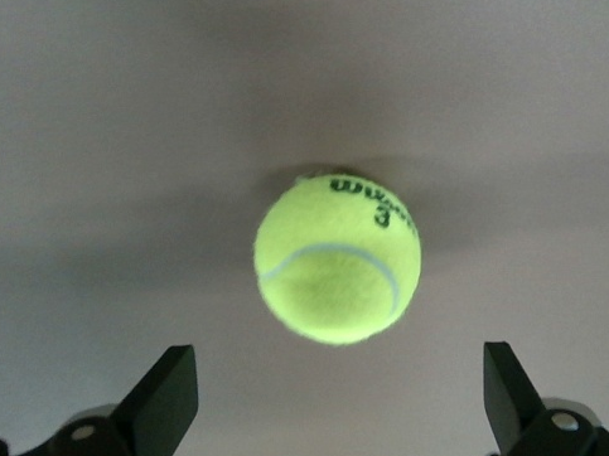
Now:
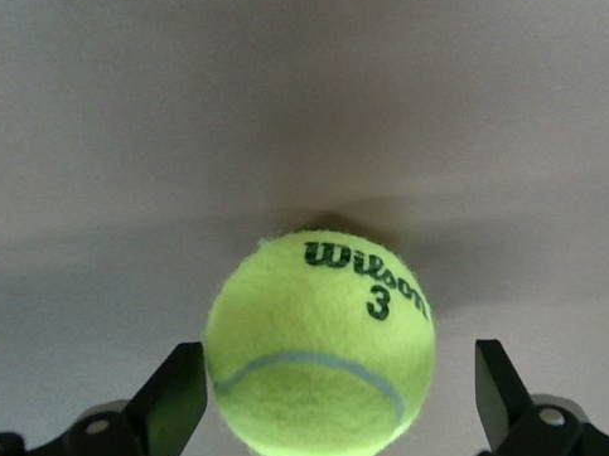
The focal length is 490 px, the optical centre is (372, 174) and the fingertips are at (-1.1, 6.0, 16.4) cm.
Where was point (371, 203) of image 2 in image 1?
[376, 159]
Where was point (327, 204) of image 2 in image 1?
[340, 161]
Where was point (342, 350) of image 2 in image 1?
[357, 243]
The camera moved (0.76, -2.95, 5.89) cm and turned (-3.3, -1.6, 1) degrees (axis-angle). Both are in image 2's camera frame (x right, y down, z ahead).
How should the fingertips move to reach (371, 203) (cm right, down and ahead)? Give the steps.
In image 1: (376, 159)
Lens distortion: small
Without the rotation = (376, 159) rotated by (3.3, 1.6, -1) degrees = (389, 130)
Parallax in y = 130 - 203 = -73 px
Pixels from centre = 130 - 174 = -44 px
Depth = (focal length × move down - pixels from centre × move ahead) / parallax = (490 × (-2.95) - (-44) × 5.89) / (-73) = (-1445.5 - (-259.16)) / (-73) = -1186.34 / (-73) = 16.3 cm
Right of the camera = (x - centre x) × depth / focal length = (371 - 372) × 16.3 / 490 = 0.0 cm
Down from the camera = (y - centre y) × depth / focal length = (203 - 174) × 16.3 / 490 = 1.0 cm
Offset = (right, down, depth) - fingertips = (0.0, 1.0, 16.3) - (-1.1, 6.0, 16.4) = (1.1, -5.0, -0.1) cm
Between the fingers? no
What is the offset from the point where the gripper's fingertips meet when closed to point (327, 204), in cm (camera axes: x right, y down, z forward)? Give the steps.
In image 1: (340, 161)
Lens distortion: small
Without the rotation = (340, 161) rotated by (3.3, 1.6, -1) degrees = (353, 133)
Parallax in y = 133 - 204 = -71 px
Pixels from centre = 133 - 174 = -41 px
Depth = (focal length × move down - pixels from centre × move ahead) / parallax = (490 × (-2.95) - (-41) × 5.89) / (-71) = (-1445.5 - (-241.49)) / (-71) = -1204.01 / (-71) = 17.0 cm
Right of the camera = (x - centre x) × depth / focal length = (327 - 372) × 17.0 / 490 = -1.6 cm
Down from the camera = (y - centre y) × depth / focal length = (204 - 174) × 17.0 / 490 = 1.0 cm
Offset = (right, down, depth) - fingertips = (-1.6, 1.0, 17.0) - (-1.1, 6.0, 16.4) = (-0.5, -5.0, 0.6) cm
Between the fingers? no
